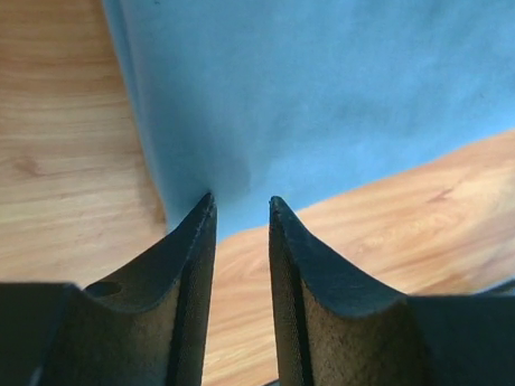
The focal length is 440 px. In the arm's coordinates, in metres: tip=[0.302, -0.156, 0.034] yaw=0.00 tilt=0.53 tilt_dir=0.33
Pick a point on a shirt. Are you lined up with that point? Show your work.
Shirt: pixel (349, 34)
Where the gripper would land: (224, 185)
Gap right in the picture ≈ 0.050 m
Gap up in the picture ≈ 0.046 m
Picture right, in the arm's axes = (cos(yaw), sin(yaw)) = (cos(0.00), sin(0.00)) = (1.000, 0.000)
Picture up, in the arm's axes = (-sin(yaw), cos(yaw)) = (0.000, 1.000)
Move = gap right × picture right + gap up × picture up = 0.050 × (1.000, 0.000) + 0.046 × (0.000, 1.000) = (0.050, 0.046) m
Goal = tip + move = (0.302, -0.156) + (0.050, 0.046) = (0.352, -0.110) m
Length of the move = √(0.050² + 0.046²) = 0.068 m
Lined up (within 0.02 m)? 0.068 ≥ 0.02, so no
